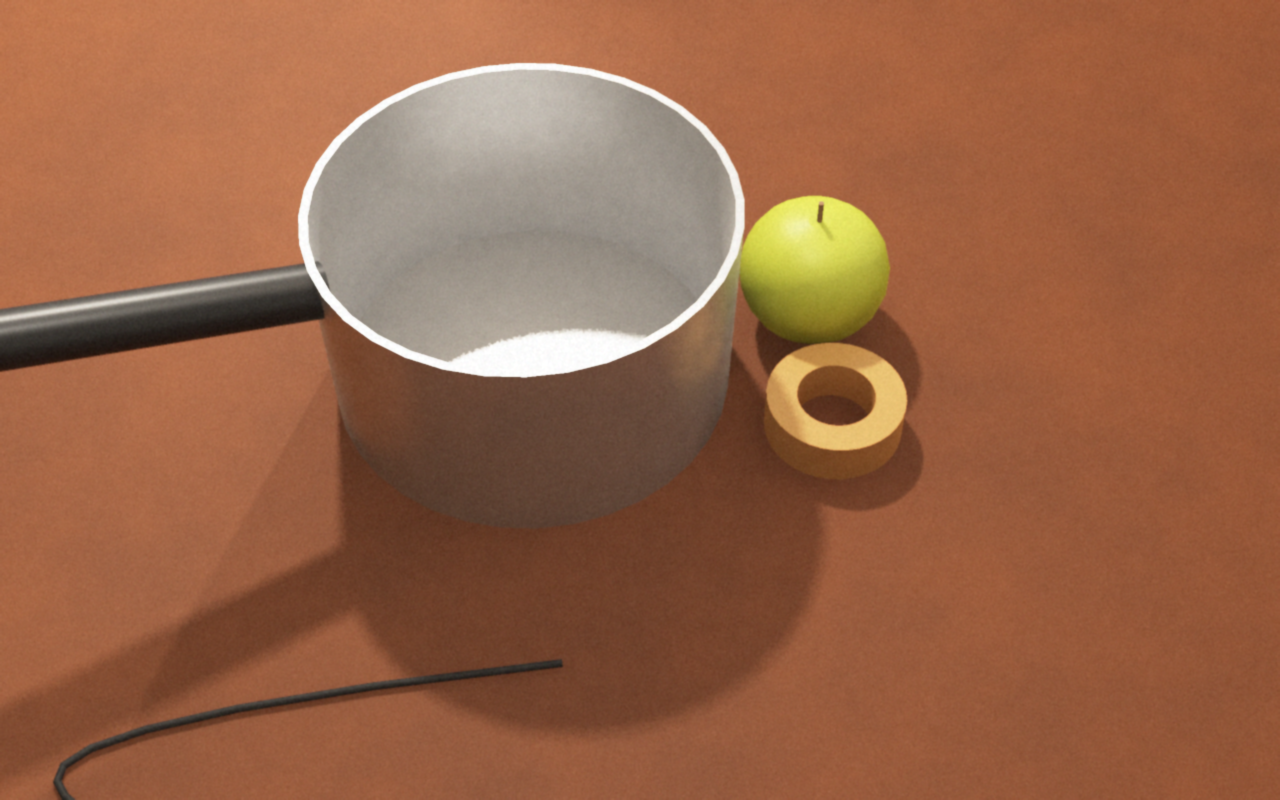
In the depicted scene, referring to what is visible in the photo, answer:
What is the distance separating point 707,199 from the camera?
0.737 metres

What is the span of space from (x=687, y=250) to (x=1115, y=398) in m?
0.190

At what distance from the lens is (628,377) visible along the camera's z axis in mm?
654

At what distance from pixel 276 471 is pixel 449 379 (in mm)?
122

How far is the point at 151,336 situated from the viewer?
0.647 metres

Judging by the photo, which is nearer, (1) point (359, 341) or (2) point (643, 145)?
(1) point (359, 341)

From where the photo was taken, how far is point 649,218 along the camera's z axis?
783 mm

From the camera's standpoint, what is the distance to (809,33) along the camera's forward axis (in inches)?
35.72

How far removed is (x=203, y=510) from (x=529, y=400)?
0.157 meters

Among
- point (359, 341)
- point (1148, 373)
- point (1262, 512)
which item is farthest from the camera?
point (1148, 373)

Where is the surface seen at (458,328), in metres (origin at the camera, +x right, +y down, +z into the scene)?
(-0.078, -0.031, 0.774)

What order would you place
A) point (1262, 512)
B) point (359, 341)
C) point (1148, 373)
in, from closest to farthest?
point (359, 341) → point (1262, 512) → point (1148, 373)

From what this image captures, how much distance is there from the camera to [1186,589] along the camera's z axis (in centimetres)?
69.3

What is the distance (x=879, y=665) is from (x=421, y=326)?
0.247 meters

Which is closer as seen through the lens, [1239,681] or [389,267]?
[1239,681]

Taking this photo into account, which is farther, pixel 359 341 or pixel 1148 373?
pixel 1148 373

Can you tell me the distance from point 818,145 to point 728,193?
158 mm

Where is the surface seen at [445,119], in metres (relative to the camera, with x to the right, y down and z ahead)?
(-0.081, -0.117, 0.753)

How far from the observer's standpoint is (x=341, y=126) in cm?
86.2

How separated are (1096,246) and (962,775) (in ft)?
0.915

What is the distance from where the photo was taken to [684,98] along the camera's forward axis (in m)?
0.875

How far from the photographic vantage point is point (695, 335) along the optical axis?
26.27 inches

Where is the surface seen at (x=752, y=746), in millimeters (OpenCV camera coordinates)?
(40, 125, 650)
